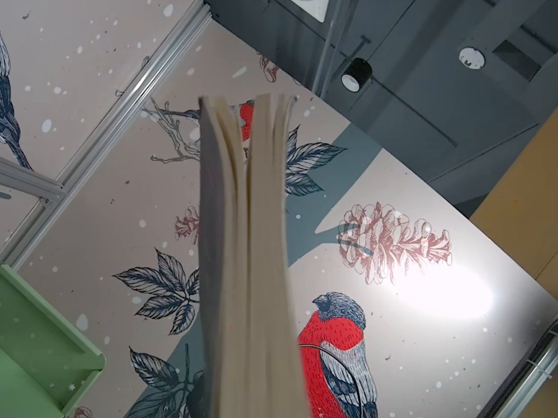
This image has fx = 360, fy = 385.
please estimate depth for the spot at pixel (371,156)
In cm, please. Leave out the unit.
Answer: 80.6
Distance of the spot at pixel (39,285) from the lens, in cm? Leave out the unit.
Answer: 75.8
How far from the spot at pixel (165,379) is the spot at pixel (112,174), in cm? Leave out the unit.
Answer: 45.2
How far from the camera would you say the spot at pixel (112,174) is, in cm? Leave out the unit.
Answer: 80.2
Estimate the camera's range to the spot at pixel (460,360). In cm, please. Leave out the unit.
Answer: 78.6
